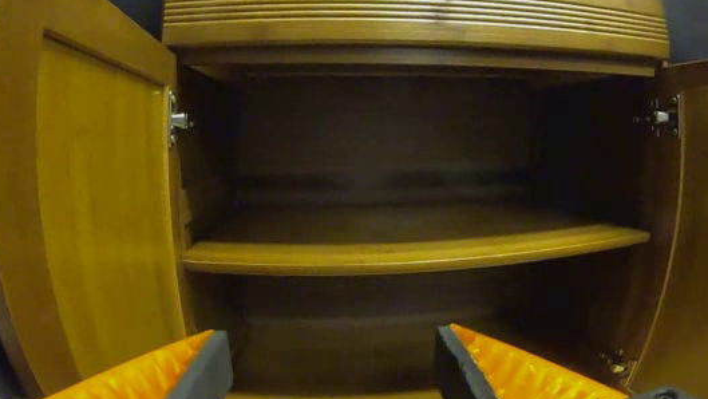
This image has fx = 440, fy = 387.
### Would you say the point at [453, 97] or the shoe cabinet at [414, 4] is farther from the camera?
The point at [453, 97] is further.

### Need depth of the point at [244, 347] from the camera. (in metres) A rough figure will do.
About 0.68 metres from the camera.

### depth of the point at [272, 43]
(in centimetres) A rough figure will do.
About 34 centimetres.

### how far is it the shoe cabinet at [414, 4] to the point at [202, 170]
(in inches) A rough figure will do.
Best guess: 13 inches.

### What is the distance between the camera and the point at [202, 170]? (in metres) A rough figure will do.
Roughly 0.49 metres from the viewpoint.

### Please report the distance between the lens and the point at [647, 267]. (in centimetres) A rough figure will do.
Around 42 centimetres.

